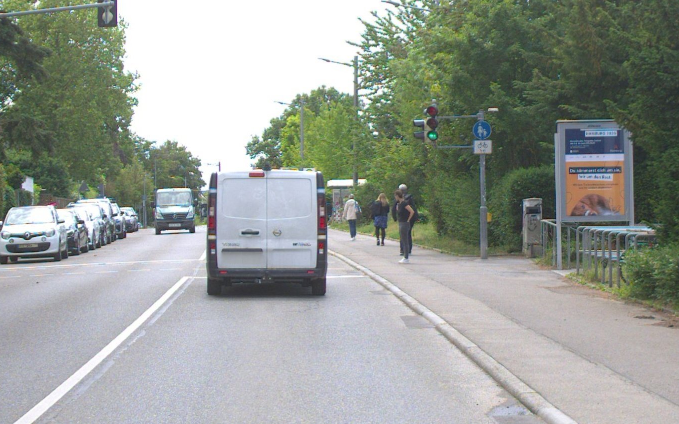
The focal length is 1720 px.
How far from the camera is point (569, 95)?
36055mm

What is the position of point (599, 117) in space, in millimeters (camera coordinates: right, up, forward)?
(5314, 1918, 35121)

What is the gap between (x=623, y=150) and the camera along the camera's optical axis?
111 feet

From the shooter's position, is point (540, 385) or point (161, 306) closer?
point (540, 385)

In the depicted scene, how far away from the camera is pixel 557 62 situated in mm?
36377

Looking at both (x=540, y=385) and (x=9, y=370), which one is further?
(x=9, y=370)

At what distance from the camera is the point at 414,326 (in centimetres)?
1980

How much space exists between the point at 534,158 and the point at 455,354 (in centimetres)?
2794

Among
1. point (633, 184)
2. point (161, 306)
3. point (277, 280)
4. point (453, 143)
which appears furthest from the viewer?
point (453, 143)

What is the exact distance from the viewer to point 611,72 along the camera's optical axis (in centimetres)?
3493

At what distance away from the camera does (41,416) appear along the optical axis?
1184 centimetres

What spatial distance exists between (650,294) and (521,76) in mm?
19871

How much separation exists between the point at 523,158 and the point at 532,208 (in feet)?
11.4

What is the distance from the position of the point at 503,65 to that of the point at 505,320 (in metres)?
25.3

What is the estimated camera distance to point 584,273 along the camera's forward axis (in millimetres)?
30737

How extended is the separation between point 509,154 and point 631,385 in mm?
31254

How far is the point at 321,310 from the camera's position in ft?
73.6

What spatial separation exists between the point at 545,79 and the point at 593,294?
40.3 ft

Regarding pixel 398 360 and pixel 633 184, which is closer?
pixel 398 360

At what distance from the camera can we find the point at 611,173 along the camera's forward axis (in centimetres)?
3389

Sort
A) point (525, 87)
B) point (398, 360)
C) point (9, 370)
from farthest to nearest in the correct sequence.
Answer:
point (525, 87) > point (398, 360) > point (9, 370)

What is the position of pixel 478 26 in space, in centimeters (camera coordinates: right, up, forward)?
(346, 458, 4265)

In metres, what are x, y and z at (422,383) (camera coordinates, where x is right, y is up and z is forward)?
(0.69, -1.40, 14.15)
